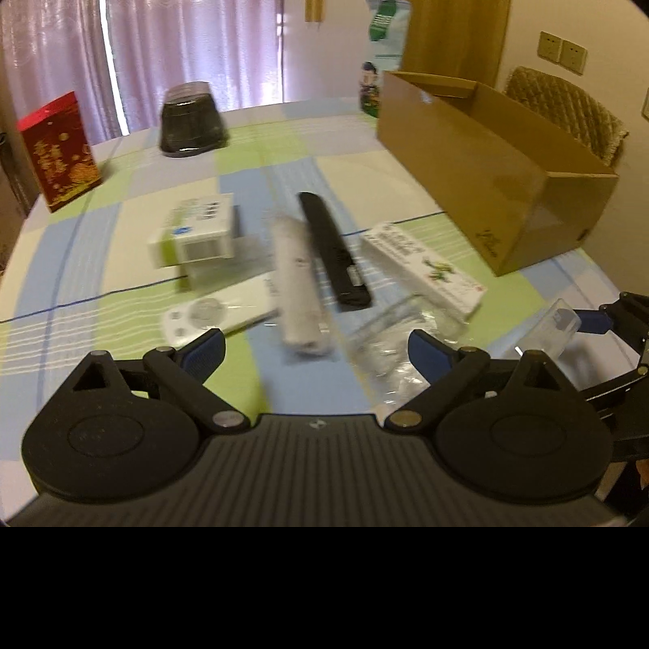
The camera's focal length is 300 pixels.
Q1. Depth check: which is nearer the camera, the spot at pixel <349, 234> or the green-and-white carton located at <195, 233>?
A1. The green-and-white carton located at <195, 233>

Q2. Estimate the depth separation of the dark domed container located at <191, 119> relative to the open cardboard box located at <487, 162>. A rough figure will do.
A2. 161 millimetres

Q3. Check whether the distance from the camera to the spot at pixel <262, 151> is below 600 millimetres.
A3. Yep

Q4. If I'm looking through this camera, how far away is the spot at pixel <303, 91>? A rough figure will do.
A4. 1143 millimetres

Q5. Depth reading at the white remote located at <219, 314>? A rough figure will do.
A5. 231 millimetres

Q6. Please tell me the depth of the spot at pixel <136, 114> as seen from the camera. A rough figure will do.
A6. 1127 millimetres

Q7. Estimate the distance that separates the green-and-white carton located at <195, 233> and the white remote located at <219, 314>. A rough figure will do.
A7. 68 millimetres

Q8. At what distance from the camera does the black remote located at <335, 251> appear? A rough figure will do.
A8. 276 millimetres

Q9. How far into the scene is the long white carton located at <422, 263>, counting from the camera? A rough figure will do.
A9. 258 millimetres

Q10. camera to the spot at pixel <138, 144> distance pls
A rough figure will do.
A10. 482 millimetres

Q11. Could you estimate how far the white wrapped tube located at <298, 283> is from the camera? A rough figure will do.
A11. 242 millimetres

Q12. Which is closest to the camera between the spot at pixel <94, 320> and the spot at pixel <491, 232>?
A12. The spot at pixel <94, 320>

